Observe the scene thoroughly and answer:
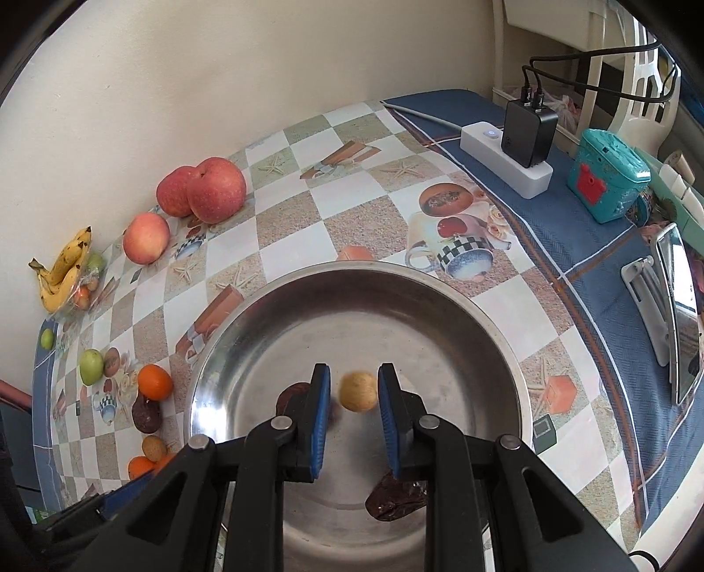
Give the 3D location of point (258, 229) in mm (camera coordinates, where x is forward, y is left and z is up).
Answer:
(269, 98, 78)

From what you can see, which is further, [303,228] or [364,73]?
[364,73]

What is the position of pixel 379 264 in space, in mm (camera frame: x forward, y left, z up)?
(189, -20, 27)

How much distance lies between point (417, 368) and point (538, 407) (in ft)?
0.325

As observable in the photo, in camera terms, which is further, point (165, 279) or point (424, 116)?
point (424, 116)

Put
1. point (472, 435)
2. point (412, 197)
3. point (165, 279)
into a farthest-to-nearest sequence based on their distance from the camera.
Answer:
point (165, 279) > point (412, 197) > point (472, 435)

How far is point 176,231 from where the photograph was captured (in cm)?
33.1

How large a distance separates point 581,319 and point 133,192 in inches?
25.53

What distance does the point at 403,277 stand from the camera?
0.596 ft

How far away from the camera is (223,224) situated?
0.298m

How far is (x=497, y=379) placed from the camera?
0.483 ft

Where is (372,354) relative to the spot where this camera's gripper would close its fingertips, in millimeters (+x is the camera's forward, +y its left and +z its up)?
(66, -15, -2)

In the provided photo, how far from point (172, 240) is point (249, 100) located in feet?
0.804

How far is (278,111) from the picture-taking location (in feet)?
1.125

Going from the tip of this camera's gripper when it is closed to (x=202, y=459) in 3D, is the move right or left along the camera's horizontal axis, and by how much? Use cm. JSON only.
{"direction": "left", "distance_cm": 4.4}

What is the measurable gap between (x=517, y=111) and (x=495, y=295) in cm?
18.2

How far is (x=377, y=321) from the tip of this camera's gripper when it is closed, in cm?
7.9

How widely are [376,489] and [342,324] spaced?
0.124m

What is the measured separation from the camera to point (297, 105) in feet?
1.135

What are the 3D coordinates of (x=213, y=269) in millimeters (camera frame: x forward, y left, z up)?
(259, 146, 35)

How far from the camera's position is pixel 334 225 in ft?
0.797

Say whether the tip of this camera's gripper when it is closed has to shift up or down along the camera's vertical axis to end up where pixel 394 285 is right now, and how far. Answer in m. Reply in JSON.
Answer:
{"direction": "up", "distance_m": 0.048}

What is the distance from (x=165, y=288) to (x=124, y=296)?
111 mm

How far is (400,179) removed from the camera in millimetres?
252

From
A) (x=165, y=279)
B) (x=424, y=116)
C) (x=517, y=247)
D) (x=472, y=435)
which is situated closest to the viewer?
(x=472, y=435)

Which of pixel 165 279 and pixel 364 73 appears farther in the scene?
pixel 364 73

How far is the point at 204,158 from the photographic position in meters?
0.361
